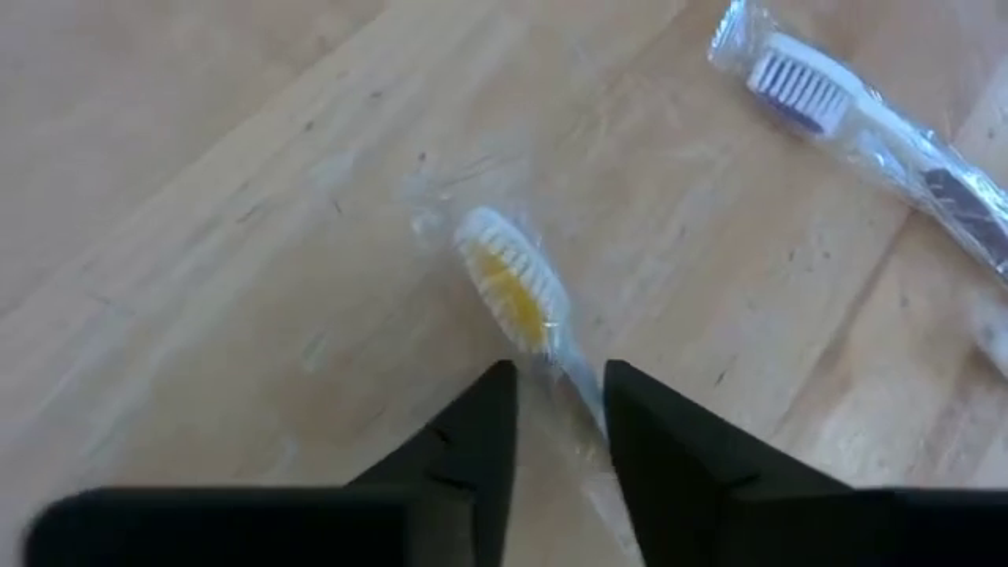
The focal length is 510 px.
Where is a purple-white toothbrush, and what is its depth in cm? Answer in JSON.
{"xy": [874, 122], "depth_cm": 14.1}
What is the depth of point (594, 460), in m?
0.110
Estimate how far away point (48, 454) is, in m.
0.080
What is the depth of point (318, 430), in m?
0.093
